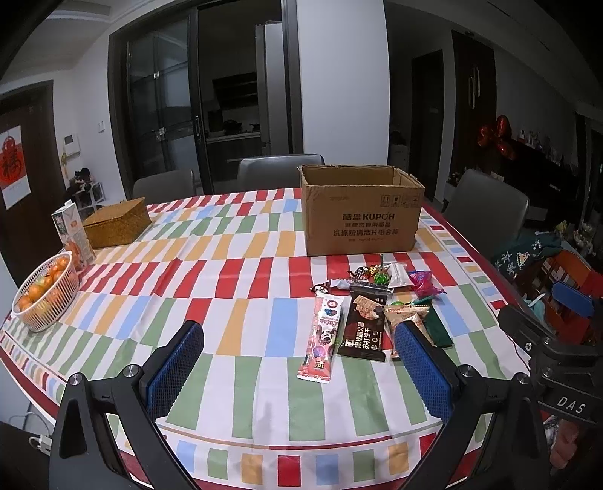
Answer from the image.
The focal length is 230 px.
does point (154, 245) sit closer to the lens than point (126, 304) does
Nope.
Answer this for the image: point (169, 349) closer to the camera than point (136, 126)?
Yep.
Let me know the depth of point (422, 175). Use centimetres. Leave out the unit.
289.5
Any idea how far point (154, 245) is from point (288, 96)? Use centimetres. Leave out the unit.
130.2
Who's closer to the camera, point (288, 96) or point (305, 309)?
point (305, 309)
Estimate the distance that separates point (305, 309) and point (422, 175). Use centimetres. Leave out the unit.
336.1
Estimate how far point (126, 304) lies from point (136, 126) in the physical scene. Use centimetres. Leave out the unit.
184.6
